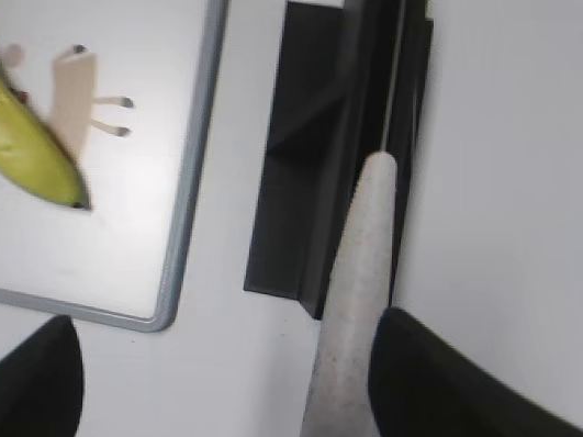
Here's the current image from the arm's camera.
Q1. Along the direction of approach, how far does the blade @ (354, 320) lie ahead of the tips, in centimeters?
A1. 2.9 cm in the pointing direction.

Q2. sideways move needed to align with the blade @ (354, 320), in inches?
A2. Approximately 1.4 in to the right.

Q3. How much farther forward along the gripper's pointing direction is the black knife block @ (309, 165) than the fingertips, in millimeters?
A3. 180 mm.

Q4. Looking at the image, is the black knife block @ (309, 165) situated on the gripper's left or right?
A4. Easy: right.

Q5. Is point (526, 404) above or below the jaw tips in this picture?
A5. In the picture, point (526, 404) is below the jaw tips.

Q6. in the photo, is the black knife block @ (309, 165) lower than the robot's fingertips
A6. No.

